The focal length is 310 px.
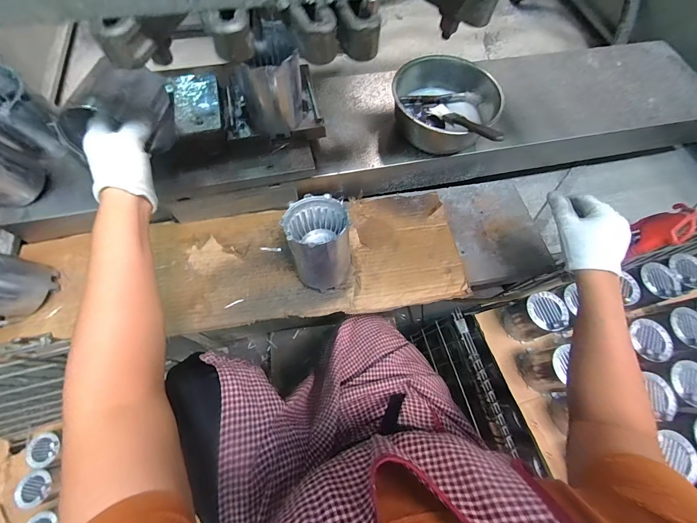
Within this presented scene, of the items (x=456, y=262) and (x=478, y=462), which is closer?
(x=478, y=462)

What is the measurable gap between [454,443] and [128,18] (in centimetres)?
46.4

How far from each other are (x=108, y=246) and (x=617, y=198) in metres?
0.959

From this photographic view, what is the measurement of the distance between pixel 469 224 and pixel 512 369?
36.7 centimetres

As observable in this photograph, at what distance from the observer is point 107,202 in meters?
0.323

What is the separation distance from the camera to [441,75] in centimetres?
57.7

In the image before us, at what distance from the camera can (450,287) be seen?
0.512m

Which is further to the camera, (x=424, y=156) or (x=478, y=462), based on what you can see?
(x=424, y=156)

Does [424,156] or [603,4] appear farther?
[603,4]

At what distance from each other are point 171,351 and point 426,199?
3.320 ft

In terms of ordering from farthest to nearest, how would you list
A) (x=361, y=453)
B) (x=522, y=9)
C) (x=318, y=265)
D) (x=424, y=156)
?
(x=522, y=9) > (x=424, y=156) > (x=318, y=265) > (x=361, y=453)

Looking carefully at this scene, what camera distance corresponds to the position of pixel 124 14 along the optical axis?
22.5 centimetres

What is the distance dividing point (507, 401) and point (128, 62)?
0.846 m

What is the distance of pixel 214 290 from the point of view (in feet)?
1.643

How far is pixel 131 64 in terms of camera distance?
0.791ft

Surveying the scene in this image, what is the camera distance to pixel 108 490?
23.2 centimetres

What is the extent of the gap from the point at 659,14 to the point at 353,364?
127.2cm

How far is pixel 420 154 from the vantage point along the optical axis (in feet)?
1.877

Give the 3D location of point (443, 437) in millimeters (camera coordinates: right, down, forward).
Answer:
(102, 189, 332)

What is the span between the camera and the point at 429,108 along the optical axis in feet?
1.861

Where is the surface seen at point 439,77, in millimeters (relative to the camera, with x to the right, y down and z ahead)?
(171, -344, 580)

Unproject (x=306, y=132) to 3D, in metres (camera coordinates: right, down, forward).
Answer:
(-0.069, -0.213, 0.513)

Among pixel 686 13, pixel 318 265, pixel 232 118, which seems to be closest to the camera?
pixel 318 265
